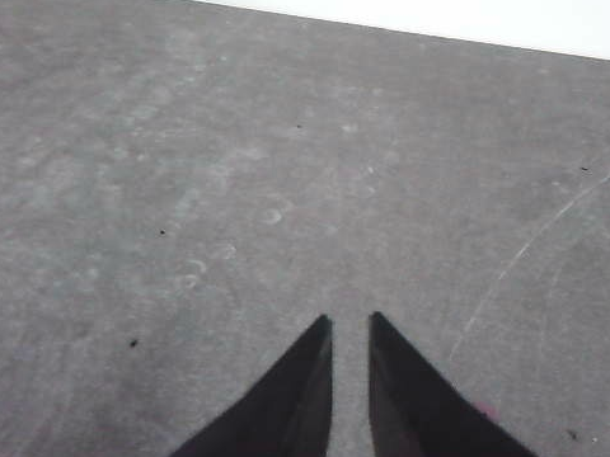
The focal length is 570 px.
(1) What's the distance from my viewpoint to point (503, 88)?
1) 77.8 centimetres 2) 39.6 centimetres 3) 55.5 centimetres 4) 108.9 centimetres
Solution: 3
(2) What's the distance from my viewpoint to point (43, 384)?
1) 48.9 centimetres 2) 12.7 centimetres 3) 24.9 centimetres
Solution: 3
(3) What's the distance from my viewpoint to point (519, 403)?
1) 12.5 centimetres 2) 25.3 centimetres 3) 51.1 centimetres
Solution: 2
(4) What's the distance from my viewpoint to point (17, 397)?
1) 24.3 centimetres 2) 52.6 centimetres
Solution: 1
